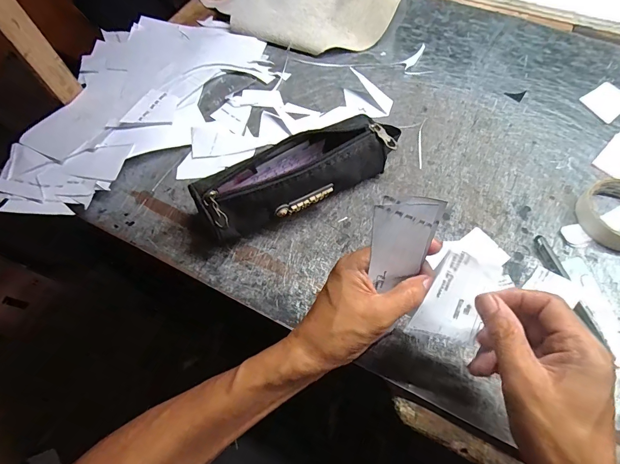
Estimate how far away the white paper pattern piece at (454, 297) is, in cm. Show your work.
Opposite edges: (468, 253), (433, 334)
Physical size ≈ 7.1 cm
Size in the image = sqrt((468 - 433)^2 + (334 - 253)^2) = 88 px
Focal length ≈ 360 px
Distance from the camera = focal length * physical size / size in the image = 360 * 7.1 / 88 = 29.0 cm
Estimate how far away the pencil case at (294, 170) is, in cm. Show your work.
Opposite edges: (202, 217), (397, 128)
Physical size ≈ 24.0 cm
Size in the image = sqrt((397 - 202)^2 + (217 - 128)^2) = 214 px
Distance from the camera = focal length * physical size / size in the image = 360 * 24.0 / 214 = 40.4 cm
